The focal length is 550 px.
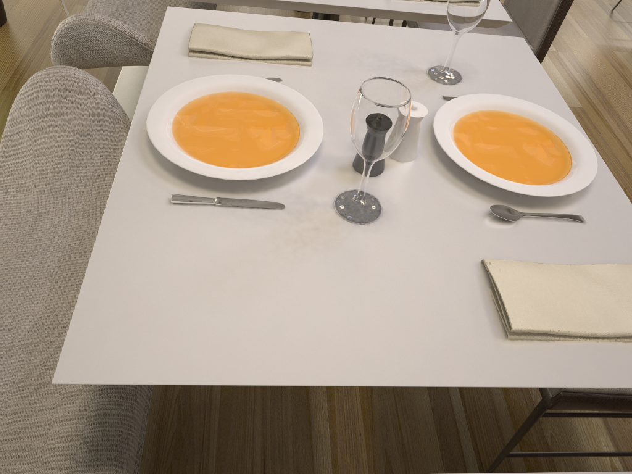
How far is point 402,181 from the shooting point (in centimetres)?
99

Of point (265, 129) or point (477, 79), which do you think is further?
point (477, 79)

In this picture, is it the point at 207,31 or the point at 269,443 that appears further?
the point at 269,443

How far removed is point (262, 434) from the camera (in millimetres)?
1402

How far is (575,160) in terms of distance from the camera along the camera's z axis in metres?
1.06

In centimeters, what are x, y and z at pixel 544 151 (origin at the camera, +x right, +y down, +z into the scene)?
(45, -12, 108)

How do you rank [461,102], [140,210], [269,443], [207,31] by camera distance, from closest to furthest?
[140,210] < [461,102] < [207,31] < [269,443]

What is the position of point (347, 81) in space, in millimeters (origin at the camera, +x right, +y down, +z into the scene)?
(70, -293, 1209)

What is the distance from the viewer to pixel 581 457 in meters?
1.46

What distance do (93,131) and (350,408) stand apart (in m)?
0.96

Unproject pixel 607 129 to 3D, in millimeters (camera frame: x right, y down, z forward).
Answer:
(1394, -406, 2620)

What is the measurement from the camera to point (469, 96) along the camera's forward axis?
1.16 metres

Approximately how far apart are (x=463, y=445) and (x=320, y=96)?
98cm

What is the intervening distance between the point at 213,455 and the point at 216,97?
0.87m

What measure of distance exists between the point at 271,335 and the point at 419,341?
0.67ft

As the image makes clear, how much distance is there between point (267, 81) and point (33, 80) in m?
0.56

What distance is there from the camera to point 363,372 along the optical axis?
2.34 ft

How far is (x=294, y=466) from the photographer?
1.36 metres

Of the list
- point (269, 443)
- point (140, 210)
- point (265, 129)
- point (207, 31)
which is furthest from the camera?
point (269, 443)

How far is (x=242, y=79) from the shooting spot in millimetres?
1107

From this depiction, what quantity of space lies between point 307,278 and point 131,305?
249mm

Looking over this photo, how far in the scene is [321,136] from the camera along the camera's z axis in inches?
39.5

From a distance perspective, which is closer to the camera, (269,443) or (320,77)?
(320,77)
